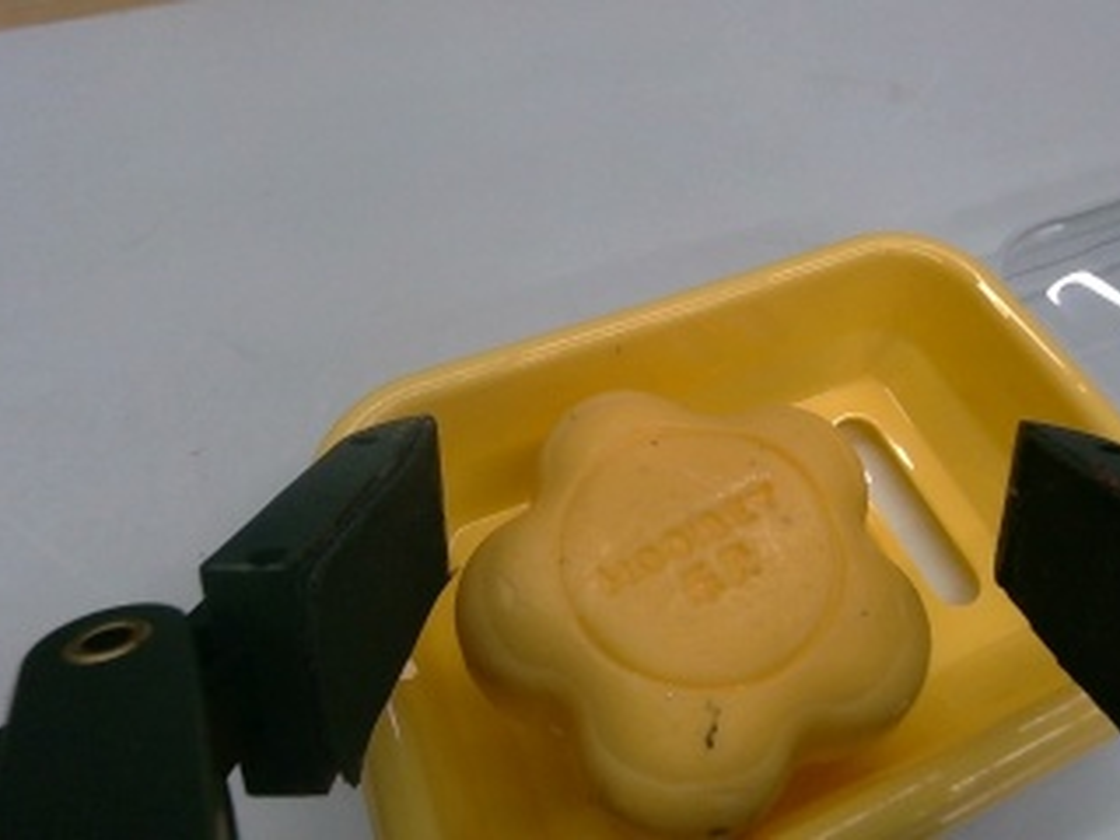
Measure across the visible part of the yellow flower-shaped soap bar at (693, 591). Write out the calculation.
Actual span ≈ 5.8 cm
Edges: (542, 453), (855, 738)
Apparent span = sqrt((855 - 542)^2 + (738 - 453)^2) = 423 px
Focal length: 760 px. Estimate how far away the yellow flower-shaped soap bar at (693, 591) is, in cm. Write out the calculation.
Depth = focal length * actual span / apparent span = 760 * 5.8 / 423 = 10.4 cm
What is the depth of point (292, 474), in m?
0.155
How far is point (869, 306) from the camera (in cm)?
15.3
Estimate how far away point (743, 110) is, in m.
0.225
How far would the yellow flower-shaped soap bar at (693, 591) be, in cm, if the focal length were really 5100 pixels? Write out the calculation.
Depth = focal length * actual span / apparent span = 5100 * 5.8 / 423 = 69.9 cm
